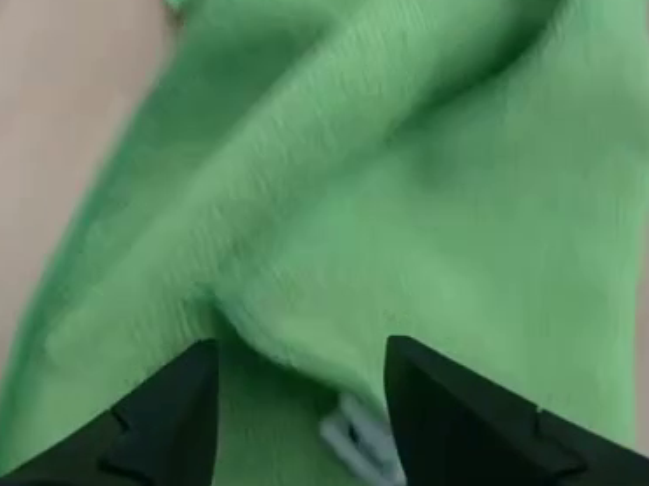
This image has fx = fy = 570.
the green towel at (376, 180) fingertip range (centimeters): 6
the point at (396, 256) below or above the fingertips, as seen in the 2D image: above
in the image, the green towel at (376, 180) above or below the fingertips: above
